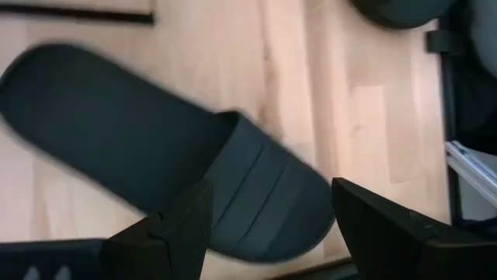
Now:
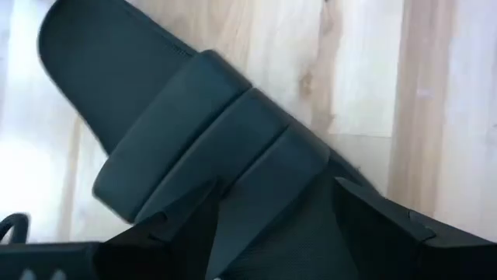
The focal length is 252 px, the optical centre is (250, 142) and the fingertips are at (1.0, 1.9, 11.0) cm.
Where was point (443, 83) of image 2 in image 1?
[330, 108]
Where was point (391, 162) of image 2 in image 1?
[316, 156]
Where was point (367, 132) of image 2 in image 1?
[302, 141]
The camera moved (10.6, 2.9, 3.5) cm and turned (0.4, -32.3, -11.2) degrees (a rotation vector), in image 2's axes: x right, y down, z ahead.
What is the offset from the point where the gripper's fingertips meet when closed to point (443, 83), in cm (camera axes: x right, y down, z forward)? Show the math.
Same point in image 1: (330, 108)
Lens distortion: small
With the camera's turn undone = (330, 108) rotated by (-0.4, 32.3, 11.2) degrees = (557, 137)
Parallax in x = 557 - 443 = 114 px
Pixels from centre = 557 - 250 = 307 px
Depth = (focal length * move right - pixels from centre * move ahead) / parallax = (252 * 10.6 - 307 * 3.5) / 114 = (2671.2 - 1074.5) / 114 = 1596.7 / 114 = 14.0 cm
Right of the camera ~ 10.9 cm
Down from the camera ~ -3.3 cm
Offset = (right, down, depth) - fingertips = (10.9, -3.3, 14.0) - (1.0, 1.9, 11.0) = (9.9, -5.2, 3.0) cm
If I closed now, would that point be between the fingertips? no
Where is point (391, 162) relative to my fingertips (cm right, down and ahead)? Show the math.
Same point in image 1: (316, 156)
Lens distortion: small
With the camera's turn undone = (316, 156) rotated by (-0.4, 32.3, 11.2) degrees = (512, 200)
Parallax in x = 512 - 391 = 121 px
Pixels from centre = 512 - 250 = 262 px
Depth = (focal length * move right - pixels from centre * move ahead) / parallax = (252 * 10.6 - 262 * 3.5) / 121 = (2671.2 - 917) / 121 = 1754.2 / 121 = 14.5 cm
Right of the camera = (x - centre x) * depth / focal length = (391 - 250) * 14.5 / 252 = 8.1 cm
Down from the camera = (y - centre y) * depth / focal length = (162 - 142) * 14.5 / 252 = 1.2 cm
Offset = (right, down, depth) - fingertips = (8.1, 1.2, 14.5) - (1.0, 1.9, 11.0) = (7.1, -0.7, 3.5) cm
If I closed now, would that point be between the fingertips? no
